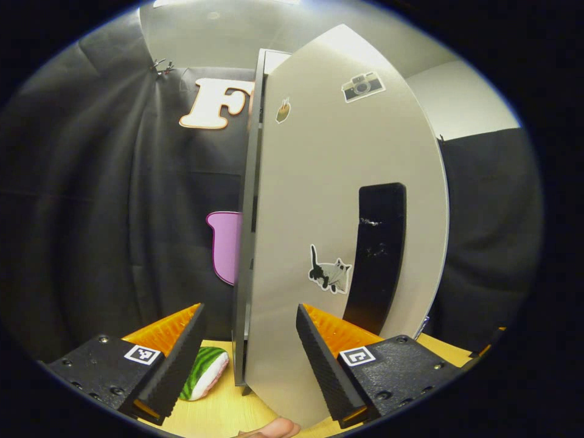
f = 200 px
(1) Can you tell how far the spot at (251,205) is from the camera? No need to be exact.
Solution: 30 centimeters
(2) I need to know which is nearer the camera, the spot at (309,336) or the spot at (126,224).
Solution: the spot at (309,336)
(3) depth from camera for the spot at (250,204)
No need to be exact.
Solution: 30 centimeters
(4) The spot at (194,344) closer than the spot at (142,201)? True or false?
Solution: true
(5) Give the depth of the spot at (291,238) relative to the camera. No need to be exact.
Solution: 23 centimeters
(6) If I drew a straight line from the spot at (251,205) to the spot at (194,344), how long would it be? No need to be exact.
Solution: 24 centimeters
